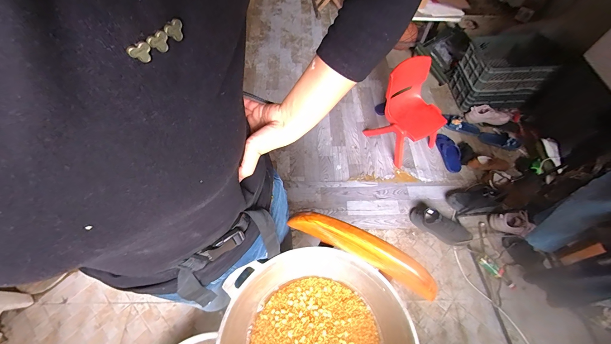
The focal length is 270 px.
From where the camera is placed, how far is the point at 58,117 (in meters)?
0.146

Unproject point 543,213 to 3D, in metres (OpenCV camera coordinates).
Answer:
(0.994, 0.175, 1.118)

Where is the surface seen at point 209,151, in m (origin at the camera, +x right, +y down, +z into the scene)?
(-0.079, -0.017, 0.220)

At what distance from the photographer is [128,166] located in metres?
0.186

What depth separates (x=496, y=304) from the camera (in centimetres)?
121.2

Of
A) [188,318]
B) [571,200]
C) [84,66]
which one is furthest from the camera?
[188,318]

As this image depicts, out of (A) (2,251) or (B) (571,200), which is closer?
(A) (2,251)

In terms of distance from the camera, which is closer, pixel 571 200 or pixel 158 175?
pixel 158 175

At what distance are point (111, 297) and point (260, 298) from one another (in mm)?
1013

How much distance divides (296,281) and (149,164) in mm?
576

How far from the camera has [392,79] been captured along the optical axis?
4.535ft

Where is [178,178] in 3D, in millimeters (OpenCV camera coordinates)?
(-100, 5, 210)

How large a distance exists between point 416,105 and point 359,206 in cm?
64.4

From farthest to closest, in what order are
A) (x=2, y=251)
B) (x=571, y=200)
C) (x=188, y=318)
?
(x=188, y=318)
(x=571, y=200)
(x=2, y=251)

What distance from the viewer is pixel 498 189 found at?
1449 mm

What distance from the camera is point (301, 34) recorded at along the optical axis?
7.699 feet

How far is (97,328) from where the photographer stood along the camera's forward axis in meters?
1.145

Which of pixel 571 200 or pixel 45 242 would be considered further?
pixel 571 200

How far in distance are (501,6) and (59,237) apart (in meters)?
2.812

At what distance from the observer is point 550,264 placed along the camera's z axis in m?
1.250

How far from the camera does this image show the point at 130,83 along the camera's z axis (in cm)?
16.1

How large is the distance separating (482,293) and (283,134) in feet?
4.468

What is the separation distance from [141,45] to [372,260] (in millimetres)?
551
